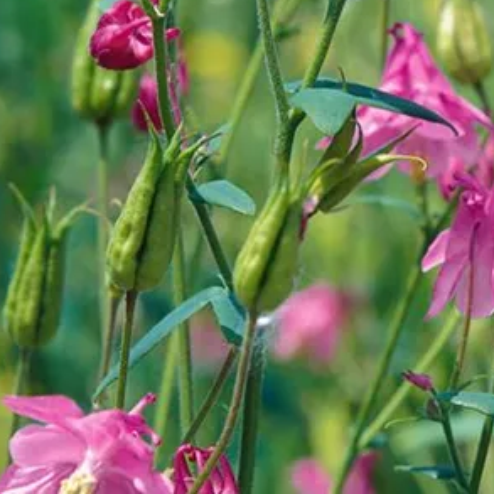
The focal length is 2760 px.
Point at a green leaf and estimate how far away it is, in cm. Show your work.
Position in the image: (162, 332)
Edge pixels: (91, 395), (221, 287)
Apparent size = sqrt((221 - 91)**2 + (395 - 287)**2) = 169 px
Real size ~ 2.3 cm
Depth = focal length * real size / apparent size = 2760 * 2.3 / 169 = 37.6 cm
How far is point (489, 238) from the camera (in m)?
0.414
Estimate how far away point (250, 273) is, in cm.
35.7
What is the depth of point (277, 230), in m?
0.357
